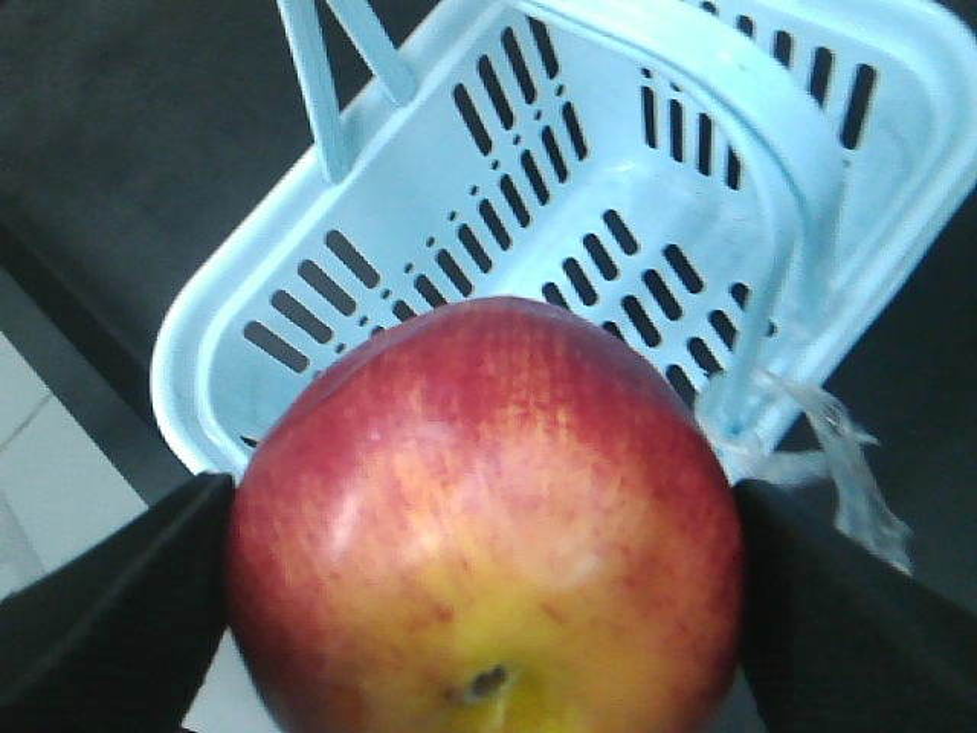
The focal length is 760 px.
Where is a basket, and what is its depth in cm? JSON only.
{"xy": [721, 179], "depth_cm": 38.9}
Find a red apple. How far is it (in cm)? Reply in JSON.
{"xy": [483, 541], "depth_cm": 8.7}
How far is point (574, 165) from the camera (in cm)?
41.1
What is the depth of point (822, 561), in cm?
9.2
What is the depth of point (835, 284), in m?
0.245
